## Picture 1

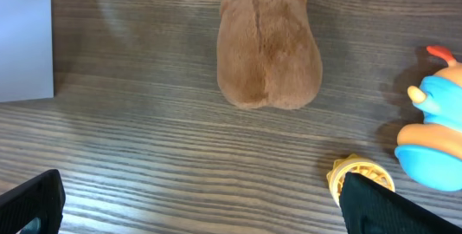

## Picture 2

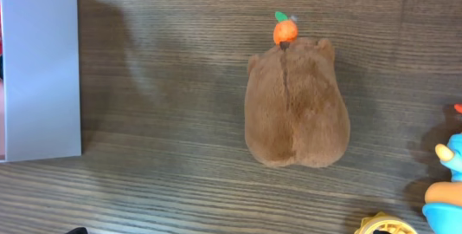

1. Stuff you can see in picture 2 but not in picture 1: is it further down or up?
up
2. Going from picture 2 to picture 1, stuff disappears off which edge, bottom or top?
top
